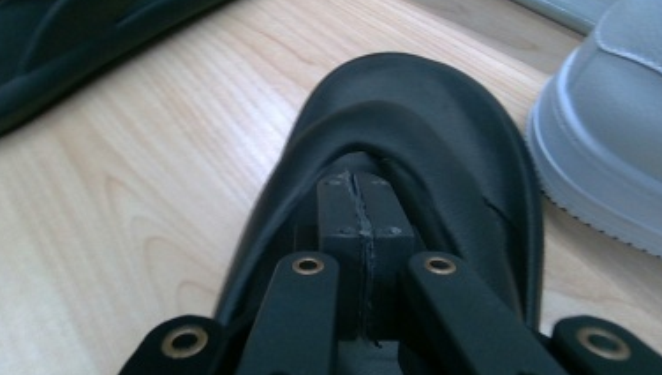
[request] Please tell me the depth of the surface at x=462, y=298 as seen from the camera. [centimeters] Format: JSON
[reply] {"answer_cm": 6}
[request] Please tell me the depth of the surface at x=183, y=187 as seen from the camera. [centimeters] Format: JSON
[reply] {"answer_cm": 19}
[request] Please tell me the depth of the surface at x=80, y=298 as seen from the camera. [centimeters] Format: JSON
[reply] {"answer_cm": 17}
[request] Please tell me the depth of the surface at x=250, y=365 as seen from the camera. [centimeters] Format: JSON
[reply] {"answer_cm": 5}
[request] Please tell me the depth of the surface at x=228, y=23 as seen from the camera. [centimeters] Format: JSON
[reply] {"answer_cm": 25}
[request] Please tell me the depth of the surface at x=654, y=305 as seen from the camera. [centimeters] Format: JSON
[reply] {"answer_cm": 15}
